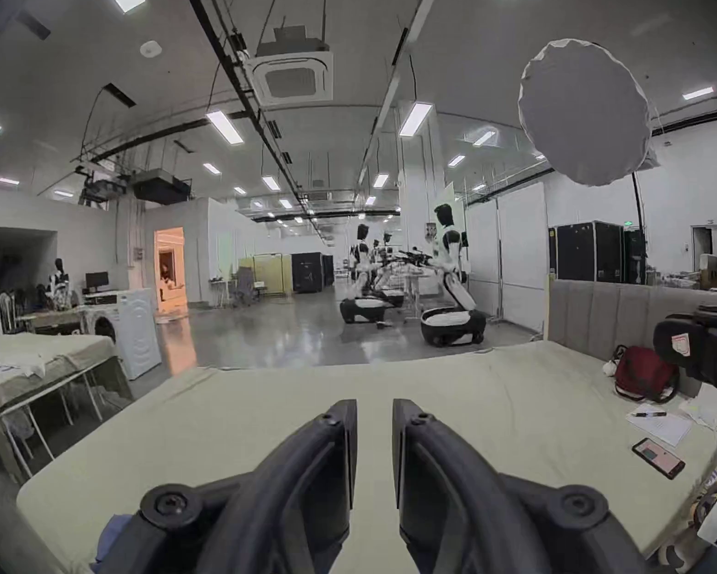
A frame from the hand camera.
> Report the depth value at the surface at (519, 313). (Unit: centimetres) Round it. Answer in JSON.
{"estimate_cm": 294}
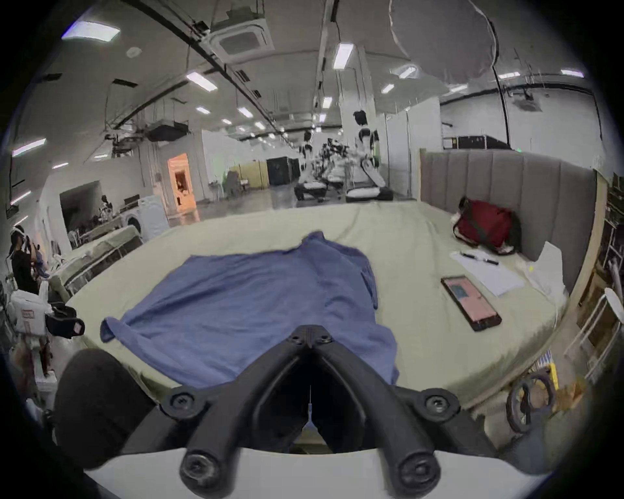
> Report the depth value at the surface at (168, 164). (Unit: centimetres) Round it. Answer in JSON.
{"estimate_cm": 566}
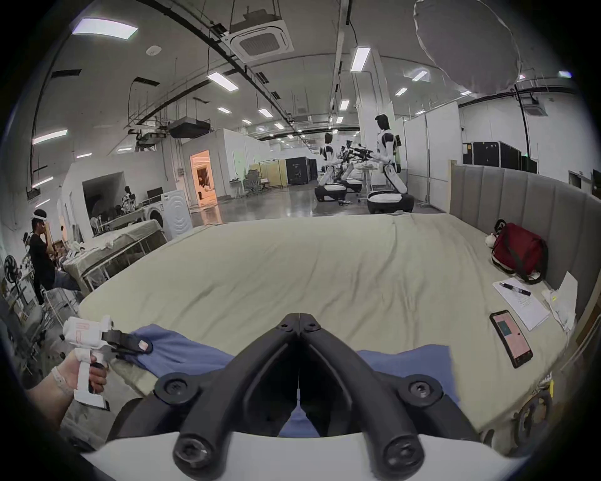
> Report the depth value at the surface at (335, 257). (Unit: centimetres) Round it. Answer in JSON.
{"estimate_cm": 62}
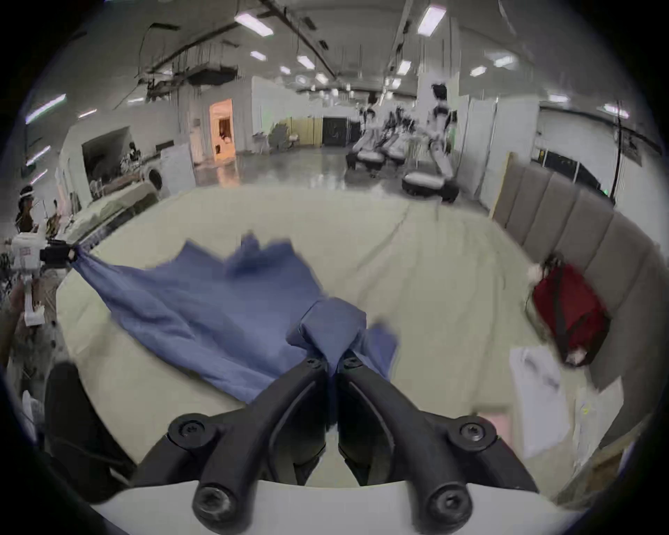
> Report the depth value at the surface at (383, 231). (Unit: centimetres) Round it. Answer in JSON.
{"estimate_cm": 59}
